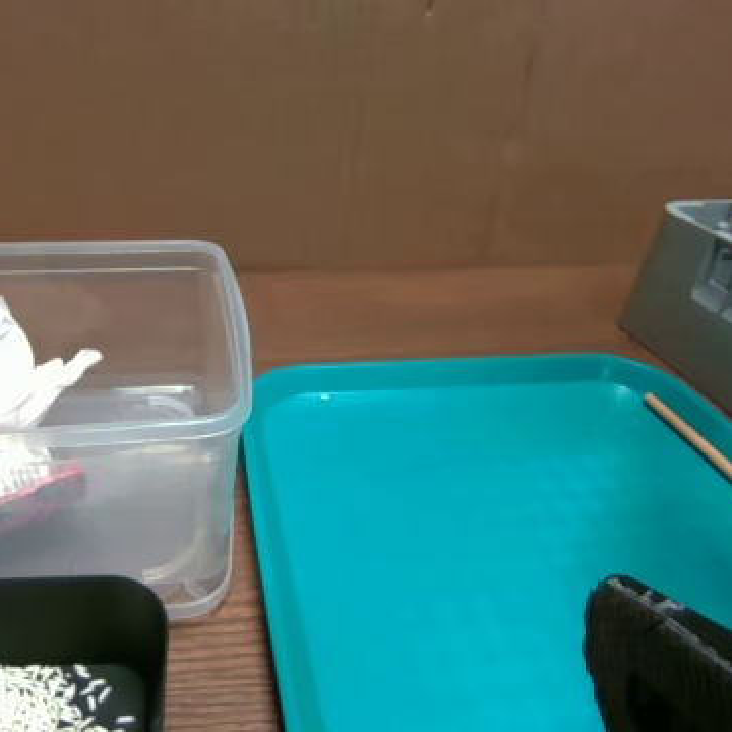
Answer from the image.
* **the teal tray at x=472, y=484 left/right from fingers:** right: 0.112 m
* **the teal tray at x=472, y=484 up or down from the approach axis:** down
